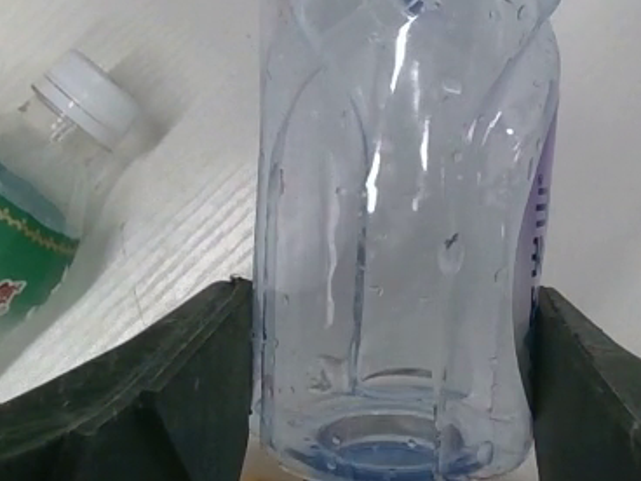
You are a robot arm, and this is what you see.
Q1. In terms of distance from the camera, does point (168, 75) exceed point (61, 197)?
A1. yes

Q2. Please identify which of point (539, 398) and point (195, 262) is nearest the camera.
A2. point (539, 398)

Q3. Which is the more faraway one, point (565, 467) or point (4, 30)?
A3. point (4, 30)

Q4. Find the depth of point (399, 37). Give it in centimeters. Digits only.
A4. 11.4

